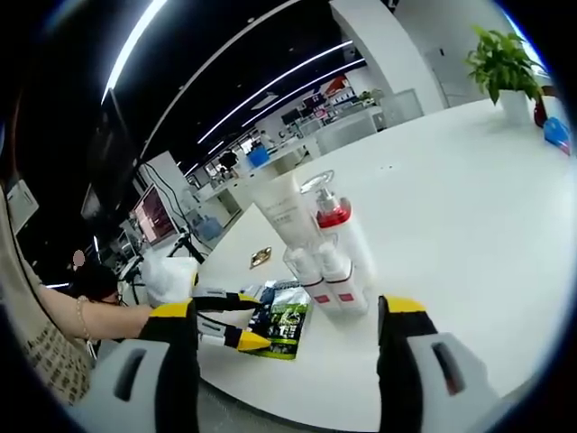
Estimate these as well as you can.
What distance separates the spot at (314,284) from the camera? Roughly is fine. Say it as you would aloud.
Nineteen centimetres

In this image, which is closer: the spot at (350,235) or the spot at (312,80)?
The spot at (350,235)

Which is farther away in this picture, the spot at (403,75) or the spot at (301,253)?
The spot at (403,75)

Estimate depth: the spot at (257,182). Roughly is fine. Say it as you would aloud.
Two hundred eighty-three centimetres

What's the spatial distance between the spot at (403,75) and the spot at (257,182)? Roughly is fine. Say it as you would aloud.
Two hundred sixty-four centimetres

Estimate how far from the lens the spot at (378,262) is. Roughly is fine. Say it as you would aloud.
Twenty-six centimetres

